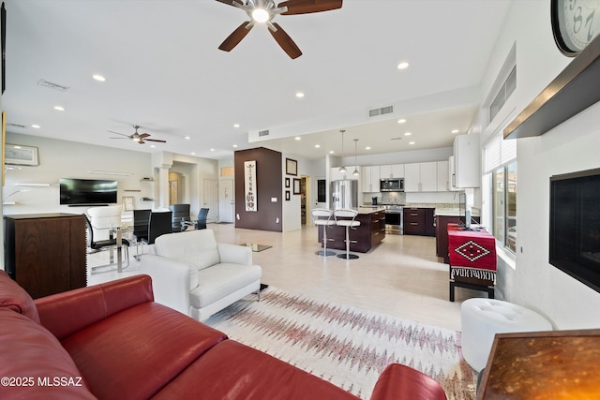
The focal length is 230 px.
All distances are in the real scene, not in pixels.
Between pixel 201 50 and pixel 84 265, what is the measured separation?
8.76 ft

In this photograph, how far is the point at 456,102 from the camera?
148 inches

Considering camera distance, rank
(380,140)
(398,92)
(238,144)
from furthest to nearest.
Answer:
(238,144)
(380,140)
(398,92)

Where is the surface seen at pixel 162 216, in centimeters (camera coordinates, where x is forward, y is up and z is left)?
(441, -32, 261)

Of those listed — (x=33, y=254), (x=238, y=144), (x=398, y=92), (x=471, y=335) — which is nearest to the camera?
(x=471, y=335)

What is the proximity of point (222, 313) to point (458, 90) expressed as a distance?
15.4 feet

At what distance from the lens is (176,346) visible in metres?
1.19

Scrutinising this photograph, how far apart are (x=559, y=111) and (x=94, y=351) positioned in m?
2.59

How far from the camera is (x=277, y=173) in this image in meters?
7.93

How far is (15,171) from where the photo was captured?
6.29 meters

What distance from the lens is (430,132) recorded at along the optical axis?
5414 mm

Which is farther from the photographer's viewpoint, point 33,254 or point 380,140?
point 380,140

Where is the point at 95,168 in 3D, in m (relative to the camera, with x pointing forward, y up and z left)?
(7.73, 1.06, 6.81)

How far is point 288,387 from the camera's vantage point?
38.2 inches

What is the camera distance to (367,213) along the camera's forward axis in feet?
16.5

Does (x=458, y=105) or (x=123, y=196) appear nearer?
(x=458, y=105)

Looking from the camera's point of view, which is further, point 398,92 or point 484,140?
point 398,92

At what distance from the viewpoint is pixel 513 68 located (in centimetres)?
237

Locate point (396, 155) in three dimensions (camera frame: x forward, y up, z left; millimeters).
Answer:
(8086, 1532, -3342)

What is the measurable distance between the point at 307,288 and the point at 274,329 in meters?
0.99

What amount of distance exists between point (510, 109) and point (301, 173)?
7030 millimetres

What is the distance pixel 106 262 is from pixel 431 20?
6.18 m

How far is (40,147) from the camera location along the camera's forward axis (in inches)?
263
